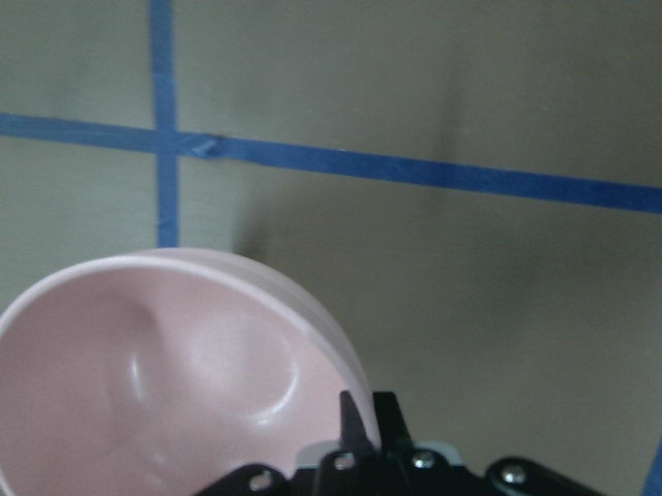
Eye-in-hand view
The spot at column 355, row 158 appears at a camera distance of 7.7 in.
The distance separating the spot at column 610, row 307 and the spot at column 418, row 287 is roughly 3.1 in.
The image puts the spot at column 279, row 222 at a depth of 8.2 in.
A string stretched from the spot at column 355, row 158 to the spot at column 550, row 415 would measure 5.8 in.
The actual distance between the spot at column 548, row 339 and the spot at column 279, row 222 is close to 5.0 in.
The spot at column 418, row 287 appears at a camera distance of 8.2 in.
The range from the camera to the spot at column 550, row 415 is 8.6 in.
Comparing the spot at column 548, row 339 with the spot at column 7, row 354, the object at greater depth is the spot at column 548, row 339.
